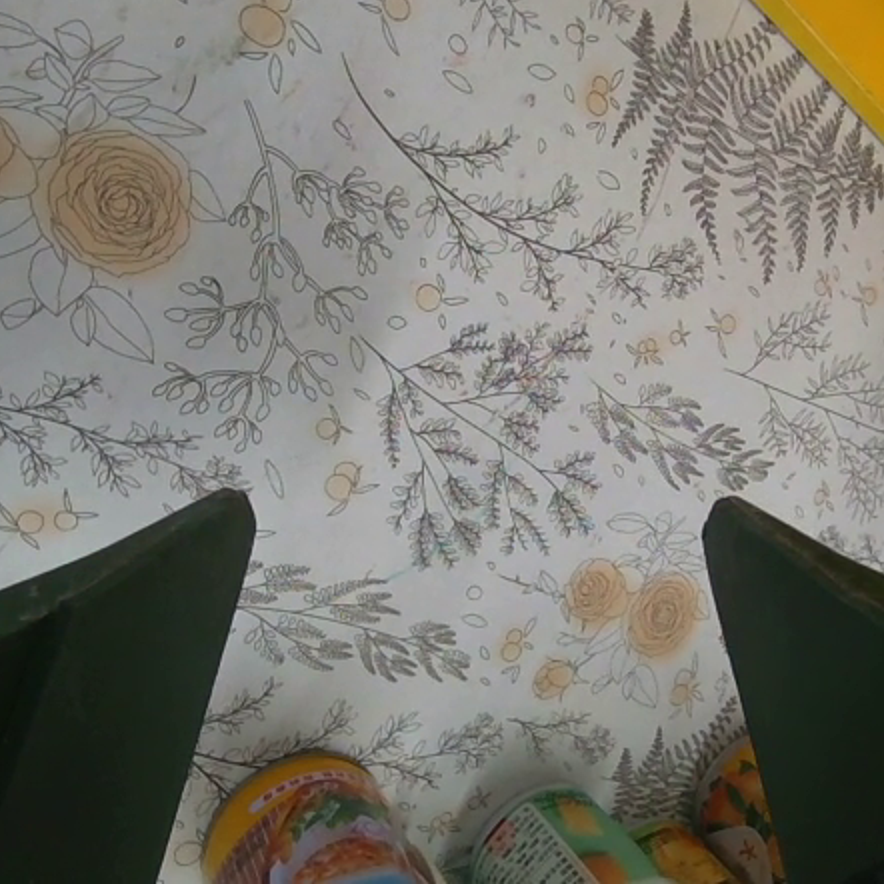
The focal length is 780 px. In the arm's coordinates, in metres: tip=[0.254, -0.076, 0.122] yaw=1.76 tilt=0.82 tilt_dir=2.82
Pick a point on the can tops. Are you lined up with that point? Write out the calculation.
Can tops: pixel (293, 825)
Where the gripper would land if it went straight down: (308, 414)
Offset right in the picture ≈ -0.018 m
Offset up in the picture ≈ -0.121 m
Picture right, in the arm's axes = (cos(yaw), sin(yaw)) = (cos(1.76), sin(1.76)) = (-0.188, 0.982)
Picture up, in the arm's axes = (-sin(yaw), cos(yaw)) = (-0.982, -0.188)
Move = offset right · picture right + offset up · picture up = -0.018 · (-0.188, 0.982) + (-0.121) · (-0.982, -0.188) = (0.122, 0.005) m
New position = tip + move = (0.254, -0.076) + (0.122, 0.005) = (0.376, -0.071) m
Length of the move = √(0.122² + 0.005²) = 0.122 m
Lined up (within 0.02 m)? 0.122 ≥ 0.02, so no
